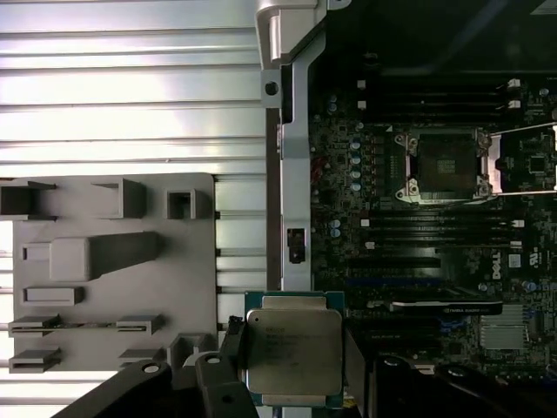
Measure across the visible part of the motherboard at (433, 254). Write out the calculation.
True size ≈ 28.5 cm
Edges: (433, 78), (433, 363)
Size in pixels = 363 - 78 = 285 px
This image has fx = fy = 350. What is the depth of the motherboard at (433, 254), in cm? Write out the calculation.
Distance from the camera = focal length × true size / size in pixels = 350 × 28.5 / 285 = 35.0 cm
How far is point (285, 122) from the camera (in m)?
0.214
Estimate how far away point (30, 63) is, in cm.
37.5
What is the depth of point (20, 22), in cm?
37.6
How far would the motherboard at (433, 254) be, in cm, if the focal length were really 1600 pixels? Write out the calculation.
Distance from the camera = focal length × true size / size in pixels = 1600 × 28.5 / 285 = 160.0 cm
